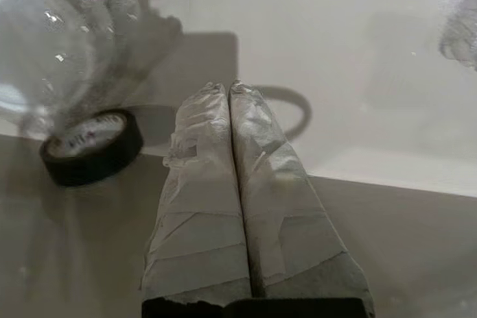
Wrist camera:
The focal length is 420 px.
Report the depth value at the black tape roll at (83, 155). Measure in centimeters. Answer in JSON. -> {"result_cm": 23.2}
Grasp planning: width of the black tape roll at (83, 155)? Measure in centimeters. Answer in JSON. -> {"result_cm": 3.6}
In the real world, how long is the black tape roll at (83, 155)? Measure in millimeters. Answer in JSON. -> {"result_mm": 56}
